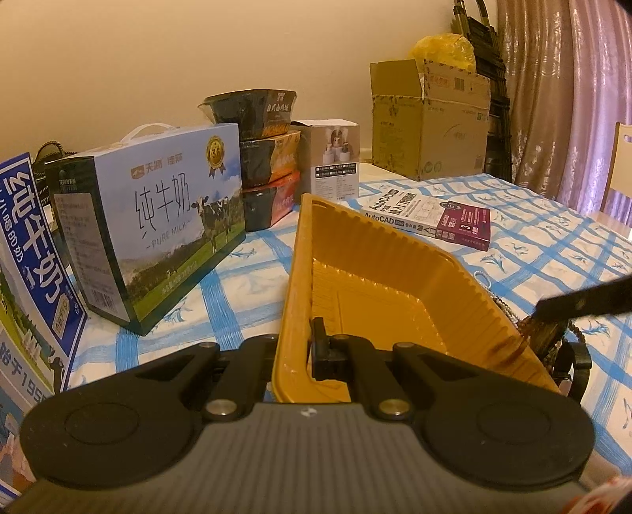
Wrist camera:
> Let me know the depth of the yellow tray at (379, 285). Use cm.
approximately 35.0 centimeters
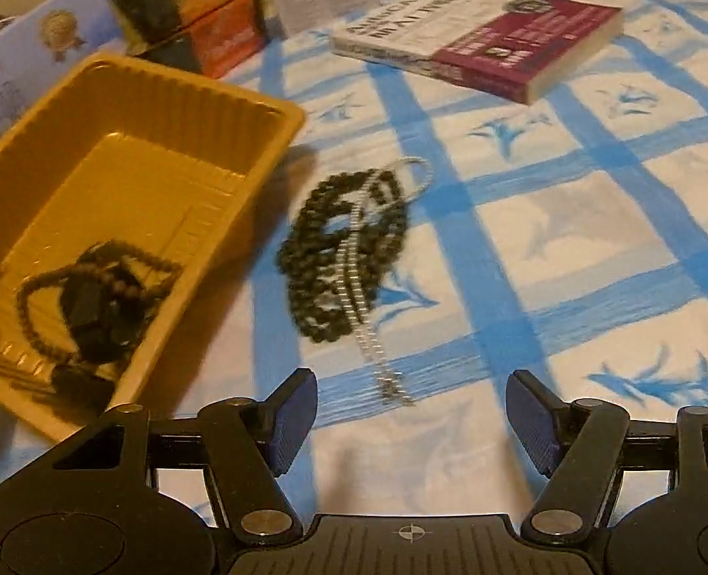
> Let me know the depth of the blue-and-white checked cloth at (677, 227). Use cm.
approximately 24.0 centimeters
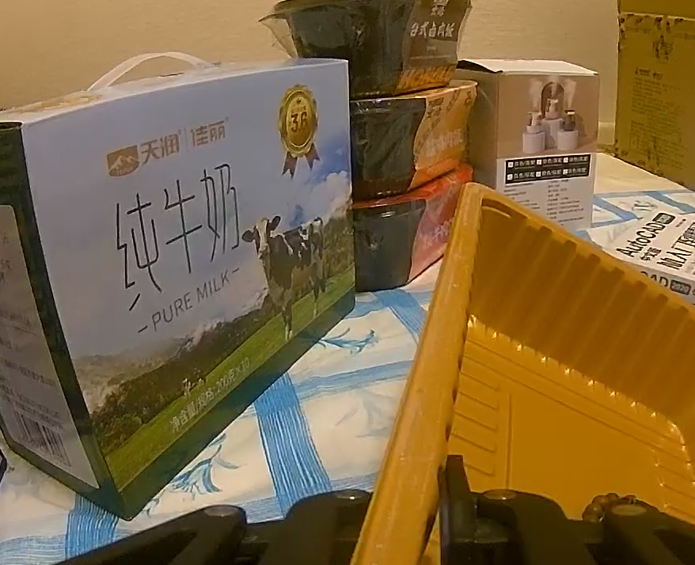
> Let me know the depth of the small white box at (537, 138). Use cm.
approximately 58.2 centimeters
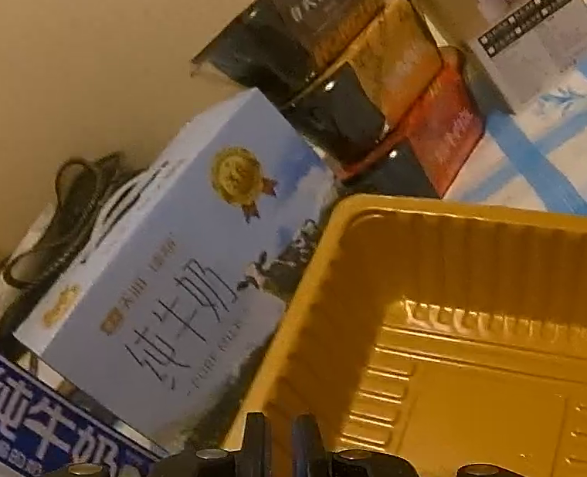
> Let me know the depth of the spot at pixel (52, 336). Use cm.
approximately 37.5 centimeters
